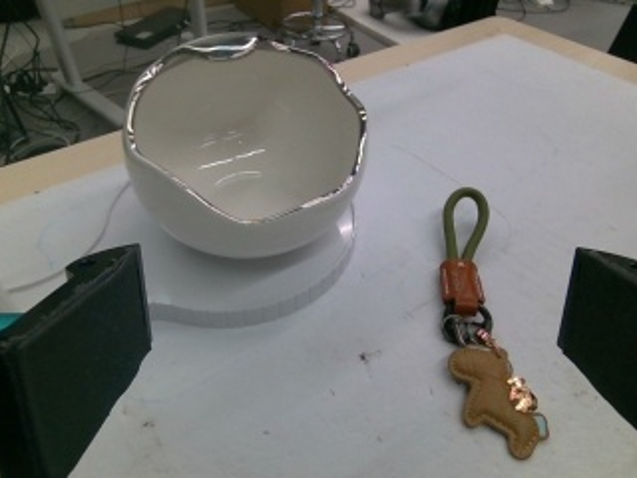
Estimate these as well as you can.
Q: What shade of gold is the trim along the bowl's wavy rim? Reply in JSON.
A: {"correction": "The trim along the rim is not gold", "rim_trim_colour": "silver"}
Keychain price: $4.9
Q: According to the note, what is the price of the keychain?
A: The keychain's price is $4.9.
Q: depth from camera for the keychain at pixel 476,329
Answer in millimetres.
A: 245
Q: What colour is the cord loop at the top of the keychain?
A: The cord loop is green.
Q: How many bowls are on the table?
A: There is one bowl on the table.
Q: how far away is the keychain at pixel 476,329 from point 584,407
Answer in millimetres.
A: 64
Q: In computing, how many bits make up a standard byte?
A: Eight bits
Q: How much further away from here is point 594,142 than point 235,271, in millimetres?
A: 149
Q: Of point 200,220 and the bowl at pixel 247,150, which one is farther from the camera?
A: bowl at pixel 247,150
